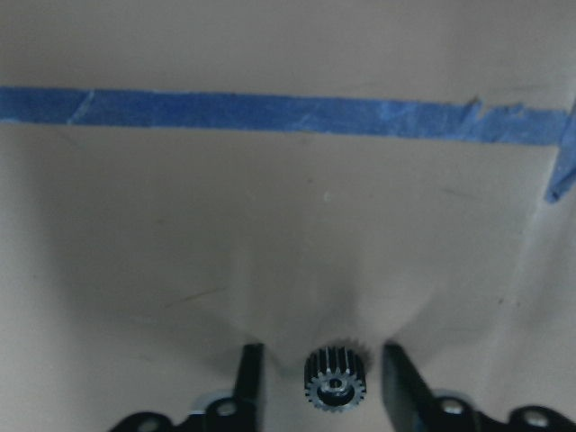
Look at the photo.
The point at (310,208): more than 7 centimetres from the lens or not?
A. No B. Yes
B
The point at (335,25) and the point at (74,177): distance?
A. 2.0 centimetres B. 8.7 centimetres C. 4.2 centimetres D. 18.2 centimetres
B
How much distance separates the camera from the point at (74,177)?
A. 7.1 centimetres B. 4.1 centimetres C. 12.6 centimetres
C
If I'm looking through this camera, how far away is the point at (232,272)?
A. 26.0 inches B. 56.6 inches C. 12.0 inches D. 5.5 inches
D
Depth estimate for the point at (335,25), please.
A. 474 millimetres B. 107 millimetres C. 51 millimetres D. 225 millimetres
B
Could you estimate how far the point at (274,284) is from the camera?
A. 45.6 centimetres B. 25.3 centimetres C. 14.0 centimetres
C
